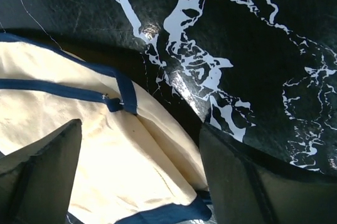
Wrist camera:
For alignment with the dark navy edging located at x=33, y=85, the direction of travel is left.
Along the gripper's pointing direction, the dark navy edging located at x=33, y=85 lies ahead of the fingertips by 4.3 cm.
